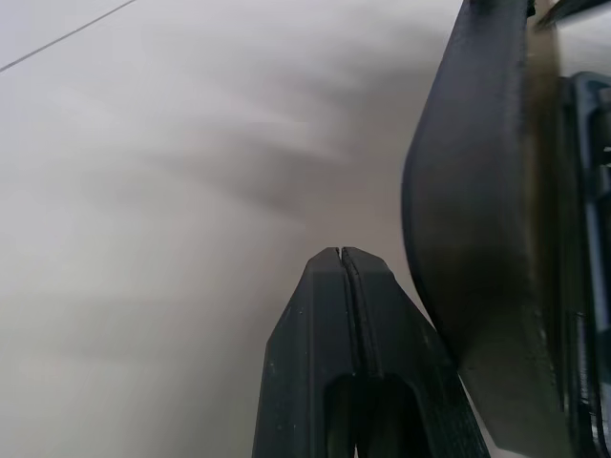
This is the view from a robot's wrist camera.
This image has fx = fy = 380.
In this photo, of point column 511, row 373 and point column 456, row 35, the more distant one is point column 456, row 35.
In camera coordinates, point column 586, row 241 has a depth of 4 in.
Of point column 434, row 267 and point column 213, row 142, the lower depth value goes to point column 434, row 267.
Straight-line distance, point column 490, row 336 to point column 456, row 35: 3 in.
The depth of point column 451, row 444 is 2 in.
